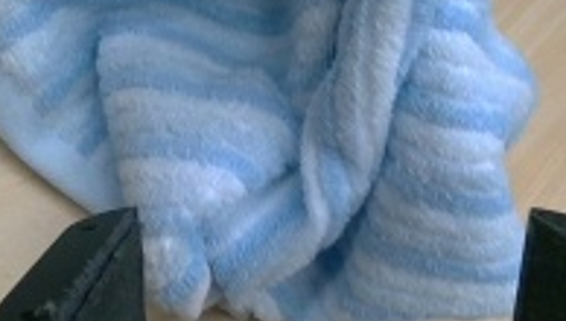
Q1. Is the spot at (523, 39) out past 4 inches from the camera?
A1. yes

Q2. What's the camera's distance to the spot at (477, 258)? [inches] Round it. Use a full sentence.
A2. Seen from the camera, the spot at (477, 258) lies at a depth of 6 inches.

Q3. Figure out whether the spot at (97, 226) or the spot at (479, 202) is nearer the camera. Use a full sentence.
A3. Between the spot at (479, 202) and the spot at (97, 226), the lens is nearest to the spot at (97, 226).

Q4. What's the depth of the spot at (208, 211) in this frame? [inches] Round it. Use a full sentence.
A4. The spot at (208, 211) sits 6 inches from the camera.

